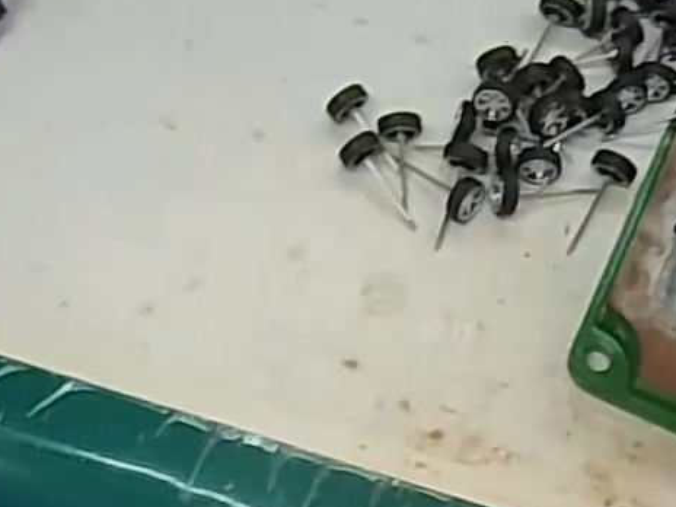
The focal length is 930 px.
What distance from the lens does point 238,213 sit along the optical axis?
0.418 m

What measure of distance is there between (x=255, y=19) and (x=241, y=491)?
0.745ft

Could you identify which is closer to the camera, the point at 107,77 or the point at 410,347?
the point at 410,347

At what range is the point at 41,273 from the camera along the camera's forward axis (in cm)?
41.2

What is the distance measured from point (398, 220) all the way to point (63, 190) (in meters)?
0.152

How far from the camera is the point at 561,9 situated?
43.2cm

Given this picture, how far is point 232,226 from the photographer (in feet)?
1.364

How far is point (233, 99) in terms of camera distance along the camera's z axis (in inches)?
17.30

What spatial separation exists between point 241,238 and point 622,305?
0.166 metres

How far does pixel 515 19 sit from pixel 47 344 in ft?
0.850

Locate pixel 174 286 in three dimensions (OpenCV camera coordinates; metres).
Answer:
(-0.070, 0.014, 0.407)

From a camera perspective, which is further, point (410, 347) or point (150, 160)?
point (150, 160)

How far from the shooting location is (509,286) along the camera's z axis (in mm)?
391

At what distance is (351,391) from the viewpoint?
14.85 inches

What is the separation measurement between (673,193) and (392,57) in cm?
15.1

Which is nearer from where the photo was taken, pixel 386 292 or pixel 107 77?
pixel 386 292

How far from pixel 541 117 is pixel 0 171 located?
0.244m

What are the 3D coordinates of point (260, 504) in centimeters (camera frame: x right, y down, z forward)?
(-2.9, 9.7, 36.3)

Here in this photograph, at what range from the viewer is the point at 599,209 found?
0.400 metres

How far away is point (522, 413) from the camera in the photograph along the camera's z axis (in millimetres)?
367

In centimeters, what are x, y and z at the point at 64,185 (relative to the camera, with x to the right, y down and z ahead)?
(-12.2, -3.1, 42.9)
